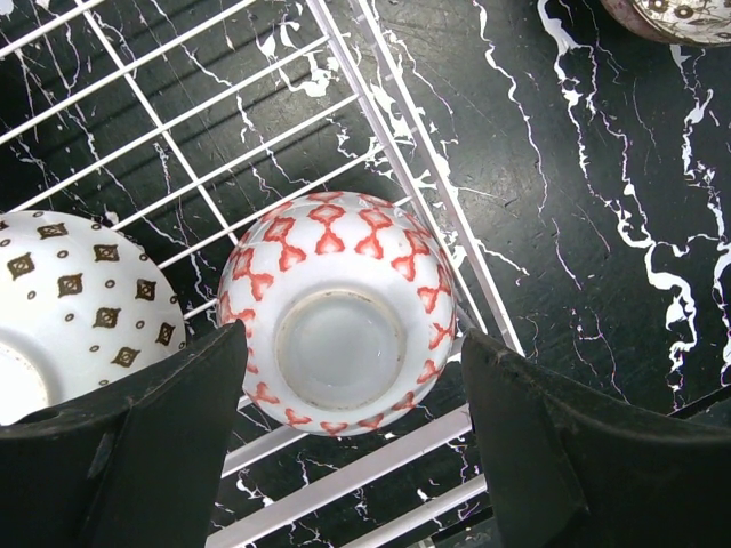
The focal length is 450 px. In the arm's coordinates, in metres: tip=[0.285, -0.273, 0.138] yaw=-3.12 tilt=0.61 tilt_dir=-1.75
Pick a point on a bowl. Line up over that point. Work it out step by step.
Bowl: pixel (336, 284)
Going straight down, the gripper lands at: (346, 318)
Offset right in the picture ≈ -0.003 m
Offset up in the picture ≈ 0.011 m
Picture right, in the arm's axes = (cos(yaw), sin(yaw)) = (cos(-3.12), sin(-3.12)) = (-1.000, -0.022)
Picture up, in the arm's axes = (-sin(yaw), cos(yaw)) = (0.022, -1.000)
Move = offset right × picture right + offset up × picture up = -0.003 × (-1.000, -0.022) + 0.011 × (0.022, -1.000) = (0.003, -0.011) m
Goal = tip + move = (0.285, -0.273) + (0.003, -0.011) = (0.288, -0.284) m
Distance to move = √(0.003² + (-0.011)²) = 0.011 m
Lined up to begin with (within 0.02 m)? 0.011 < 0.02, so yes
